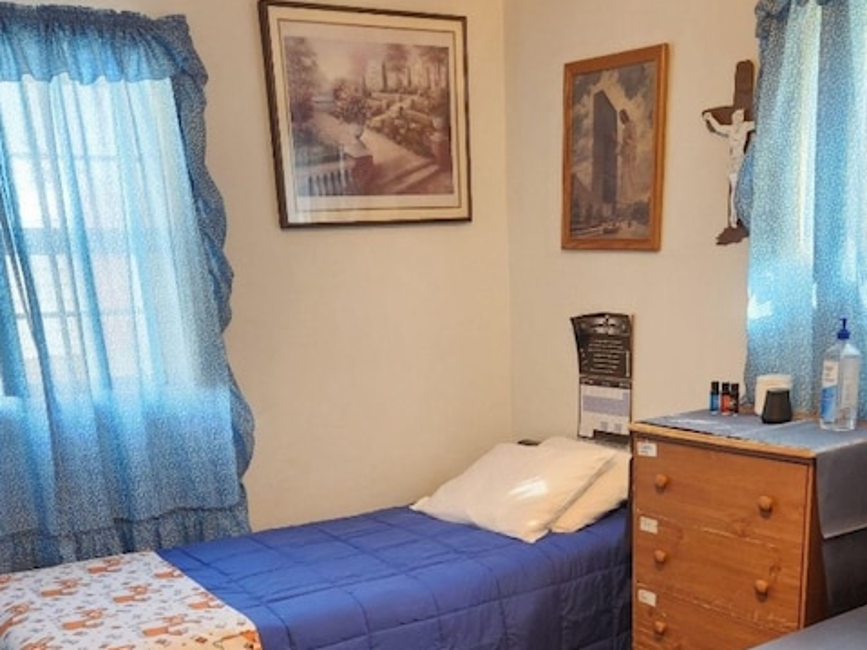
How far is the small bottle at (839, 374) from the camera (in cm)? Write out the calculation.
Edges: (845, 317), (836, 430)
True span ≈ 27.9 cm
Span in the image = √((845 − 836)² + (430 − 317)²) = 113 px
Focal length ≈ 870 px
Depth = focal length × true span ÷ span in the image = 870 × 27.9 ÷ 113 = 214.8 cm
